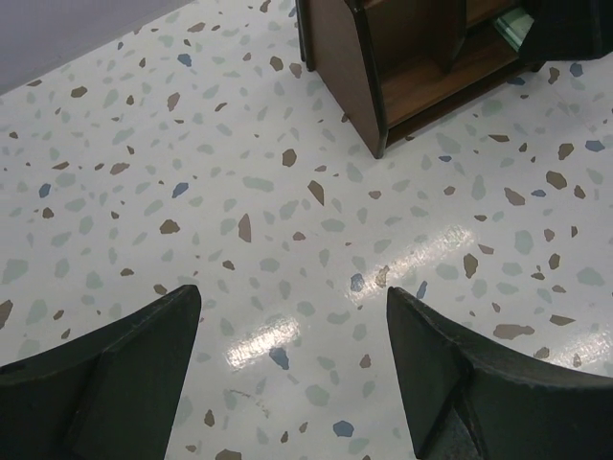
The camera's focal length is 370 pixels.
In this image, the depth of the organizer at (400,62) is roughly 319 mm.
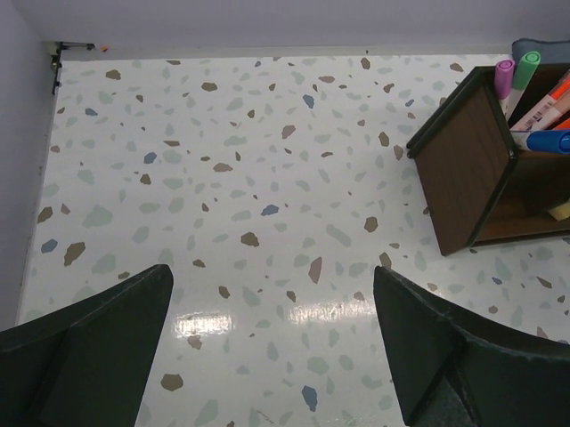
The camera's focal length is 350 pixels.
In this image, the depth of the organizer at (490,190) is roughly 287 mm.
